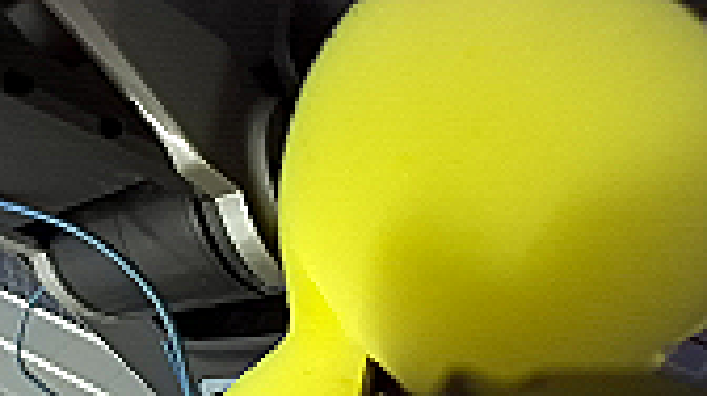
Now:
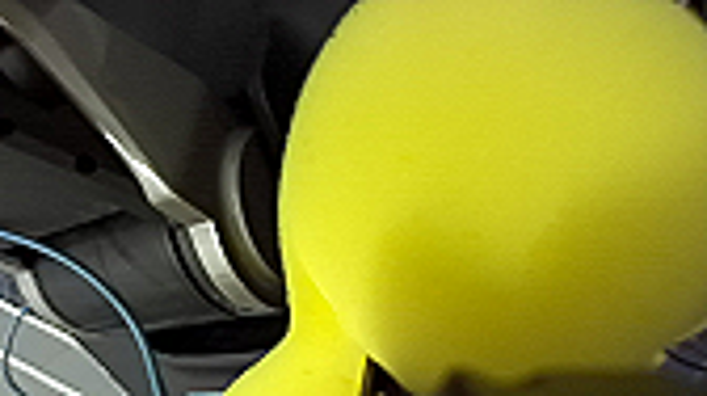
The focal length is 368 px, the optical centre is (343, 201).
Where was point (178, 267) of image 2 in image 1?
[204, 242]
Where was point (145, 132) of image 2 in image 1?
[174, 96]
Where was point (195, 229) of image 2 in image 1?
[223, 200]
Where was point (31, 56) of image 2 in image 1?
[52, 14]
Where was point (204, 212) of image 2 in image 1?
[233, 182]
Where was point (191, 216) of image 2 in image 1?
[220, 187]
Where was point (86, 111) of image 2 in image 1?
[112, 72]
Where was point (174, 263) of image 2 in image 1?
[200, 237]
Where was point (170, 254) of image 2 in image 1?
[195, 228]
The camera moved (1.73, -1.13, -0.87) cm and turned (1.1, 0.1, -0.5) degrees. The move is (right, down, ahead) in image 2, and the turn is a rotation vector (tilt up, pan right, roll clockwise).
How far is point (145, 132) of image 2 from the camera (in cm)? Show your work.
In image 1: (174, 96)
Lens distortion: small
Without the rotation = (174, 96) rotated by (-1.1, -0.1, 0.5) degrees = (175, 102)
Parallax in x = 175 − 145 = 30 px
Pixels from centre = 175 − 343 = -168 px
Depth = (focal length × move right − pixels from centre × move ahead) / parallax = (368 × 1.73 − (-168) × (-0.87)) / 30 = (636.64 − 146.16) / 30 = 490.48 / 30 = 16.3 cm
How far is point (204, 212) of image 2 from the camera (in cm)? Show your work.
In image 1: (233, 182)
Lens distortion: small
Without the rotation = (233, 182) rotated by (-1.1, -0.1, 0.5) degrees = (233, 188)
Parallax in x = 233 − 204 = 29 px
Pixels from centre = 233 − 343 = -110 px
Depth = (focal length × move right − pixels from centre × move ahead) / parallax = (368 × 1.73 − (-110) × (-0.87)) / 29 = (636.64 − 95.7) / 29 = 540.94 / 29 = 18.7 cm
